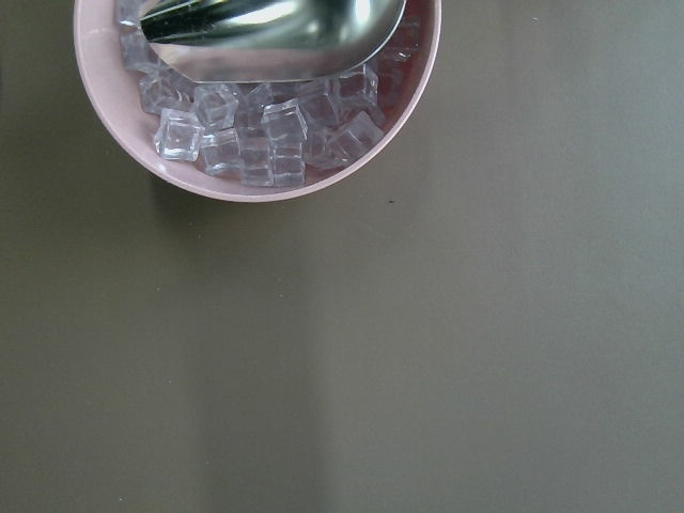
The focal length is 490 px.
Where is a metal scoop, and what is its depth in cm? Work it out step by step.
Location: (212, 40)
Edges: (149, 41), (386, 41)
Apparent span = 386 − 149 = 237 px
Real span ≈ 13.5 cm
Distance from the camera = focal length × real span / apparent span = 490 × 13.5 / 237 = 27.9 cm
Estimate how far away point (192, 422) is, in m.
0.364
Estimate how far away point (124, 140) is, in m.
0.270
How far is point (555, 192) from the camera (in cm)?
34.9
